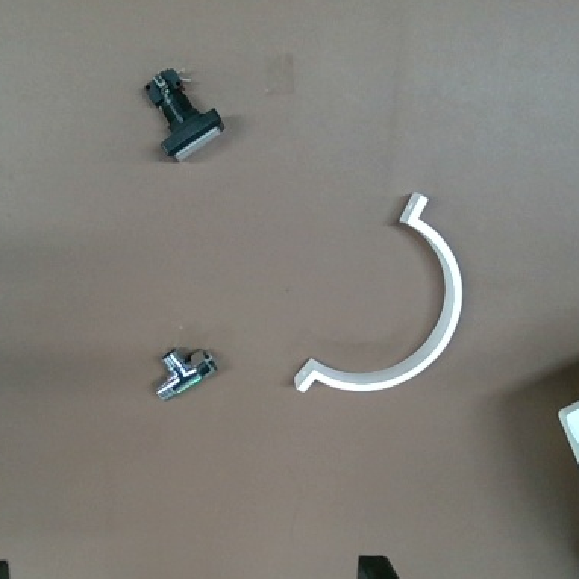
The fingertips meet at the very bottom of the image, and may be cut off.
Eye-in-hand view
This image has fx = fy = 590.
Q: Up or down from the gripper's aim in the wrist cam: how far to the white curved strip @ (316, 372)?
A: Roughly 1.1 centimeters up.
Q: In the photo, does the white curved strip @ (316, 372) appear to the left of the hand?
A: Nope.
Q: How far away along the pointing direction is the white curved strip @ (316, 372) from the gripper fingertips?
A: 35.8 centimeters along the approach axis.
